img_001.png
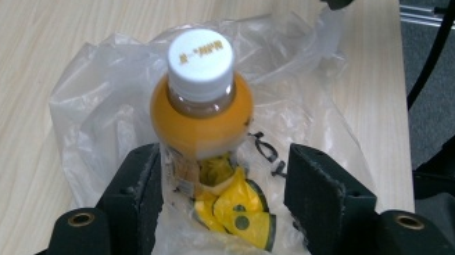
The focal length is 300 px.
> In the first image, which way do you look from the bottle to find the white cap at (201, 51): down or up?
up
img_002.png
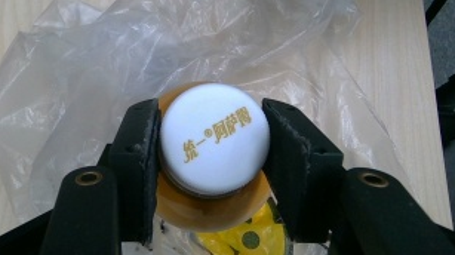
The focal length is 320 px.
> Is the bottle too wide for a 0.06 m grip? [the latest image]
no
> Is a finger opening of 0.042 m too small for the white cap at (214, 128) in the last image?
no
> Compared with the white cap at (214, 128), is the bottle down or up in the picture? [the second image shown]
down
